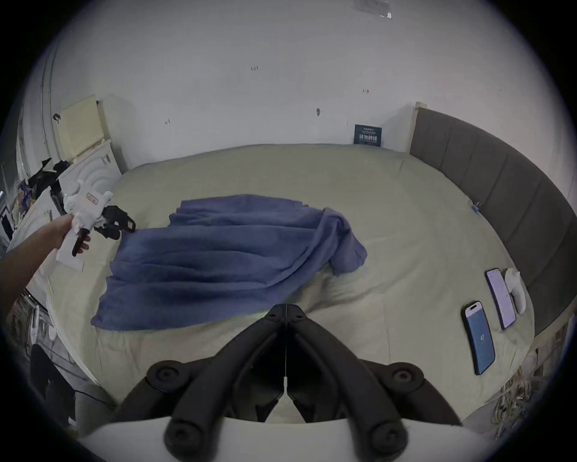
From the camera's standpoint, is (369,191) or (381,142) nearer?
(369,191)

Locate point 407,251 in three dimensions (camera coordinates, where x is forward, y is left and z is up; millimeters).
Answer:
(293, -242, -41)

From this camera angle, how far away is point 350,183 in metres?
0.49

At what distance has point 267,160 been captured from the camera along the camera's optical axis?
682 millimetres

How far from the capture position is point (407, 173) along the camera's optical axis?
0.55m

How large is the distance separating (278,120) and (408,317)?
1.01 m

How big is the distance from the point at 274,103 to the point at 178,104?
618 mm

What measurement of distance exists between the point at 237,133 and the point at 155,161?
0.72 m

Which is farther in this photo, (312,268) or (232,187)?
(232,187)

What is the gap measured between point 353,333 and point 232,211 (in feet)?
1.11

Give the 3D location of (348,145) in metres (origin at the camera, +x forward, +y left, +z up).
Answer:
(0.845, -0.338, 0.482)

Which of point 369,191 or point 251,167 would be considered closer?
point 369,191

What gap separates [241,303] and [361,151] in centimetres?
86.3

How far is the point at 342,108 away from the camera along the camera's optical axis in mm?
761

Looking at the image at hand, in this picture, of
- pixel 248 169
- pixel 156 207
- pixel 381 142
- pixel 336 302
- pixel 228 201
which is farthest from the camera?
pixel 381 142

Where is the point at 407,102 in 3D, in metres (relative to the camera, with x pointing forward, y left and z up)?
(0.647, -0.697, 0.756)

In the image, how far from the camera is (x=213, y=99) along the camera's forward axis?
2.399ft

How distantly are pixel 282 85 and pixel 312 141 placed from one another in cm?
36.9

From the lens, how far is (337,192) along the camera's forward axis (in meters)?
0.45

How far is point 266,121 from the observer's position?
83.3 centimetres

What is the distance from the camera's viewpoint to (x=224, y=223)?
34.0cm

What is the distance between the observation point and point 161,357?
0.16 metres

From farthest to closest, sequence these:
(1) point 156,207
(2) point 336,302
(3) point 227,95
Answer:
(3) point 227,95 > (1) point 156,207 > (2) point 336,302
